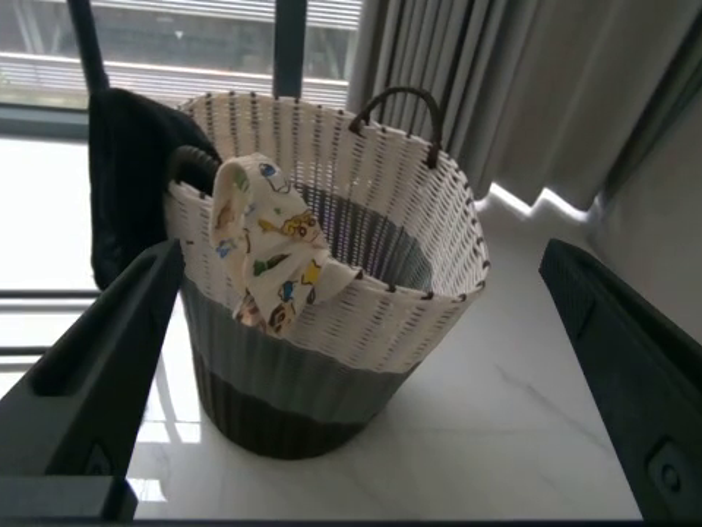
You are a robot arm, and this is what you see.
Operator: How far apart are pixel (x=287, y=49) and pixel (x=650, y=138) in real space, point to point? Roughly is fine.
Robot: 0.97 m.
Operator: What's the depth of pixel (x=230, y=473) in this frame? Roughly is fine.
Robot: 0.76 m.
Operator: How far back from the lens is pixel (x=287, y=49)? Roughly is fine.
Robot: 1.25 m.
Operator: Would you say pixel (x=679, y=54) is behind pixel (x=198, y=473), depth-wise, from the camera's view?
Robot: Yes.
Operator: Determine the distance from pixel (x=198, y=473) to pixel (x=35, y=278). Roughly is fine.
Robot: 0.56 m.
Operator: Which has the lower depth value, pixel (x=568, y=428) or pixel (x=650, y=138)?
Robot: Pixel (x=568, y=428).
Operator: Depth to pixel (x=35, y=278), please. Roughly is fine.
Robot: 0.96 m.
